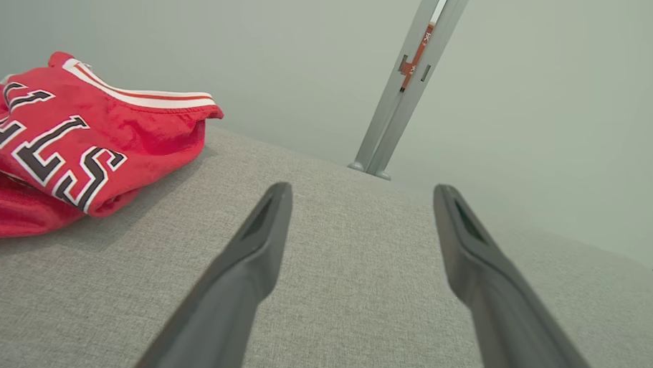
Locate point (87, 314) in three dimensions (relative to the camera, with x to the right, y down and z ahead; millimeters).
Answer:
(-145, 79, 217)

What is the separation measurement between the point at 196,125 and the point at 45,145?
14.7 centimetres

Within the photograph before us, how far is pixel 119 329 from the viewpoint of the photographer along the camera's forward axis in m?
0.216

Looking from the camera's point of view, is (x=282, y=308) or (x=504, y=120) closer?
(x=282, y=308)

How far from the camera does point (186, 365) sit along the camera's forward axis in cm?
5.9

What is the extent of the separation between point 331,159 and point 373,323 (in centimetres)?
56.8

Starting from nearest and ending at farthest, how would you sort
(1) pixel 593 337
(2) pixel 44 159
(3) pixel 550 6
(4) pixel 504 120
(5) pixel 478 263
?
(5) pixel 478 263 < (2) pixel 44 159 < (1) pixel 593 337 < (3) pixel 550 6 < (4) pixel 504 120

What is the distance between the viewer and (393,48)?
2.246 ft

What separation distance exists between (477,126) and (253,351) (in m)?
0.700

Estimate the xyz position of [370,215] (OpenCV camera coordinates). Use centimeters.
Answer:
(5.1, 3.6, 39.7)

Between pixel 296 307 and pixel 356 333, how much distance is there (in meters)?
0.049

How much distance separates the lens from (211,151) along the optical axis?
0.414 meters

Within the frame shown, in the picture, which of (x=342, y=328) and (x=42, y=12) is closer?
(x=342, y=328)

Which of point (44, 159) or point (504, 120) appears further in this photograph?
point (504, 120)

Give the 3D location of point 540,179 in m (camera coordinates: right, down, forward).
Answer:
(0.530, -0.011, 0.830)

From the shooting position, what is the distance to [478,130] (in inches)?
30.20

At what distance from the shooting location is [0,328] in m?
0.197

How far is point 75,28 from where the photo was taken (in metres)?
0.682

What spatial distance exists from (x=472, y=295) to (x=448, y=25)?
700mm

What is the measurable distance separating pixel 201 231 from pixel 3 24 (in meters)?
0.739

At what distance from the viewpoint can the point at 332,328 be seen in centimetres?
25.9

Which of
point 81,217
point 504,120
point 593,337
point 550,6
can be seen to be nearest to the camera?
point 81,217

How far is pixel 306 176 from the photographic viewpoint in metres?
0.430
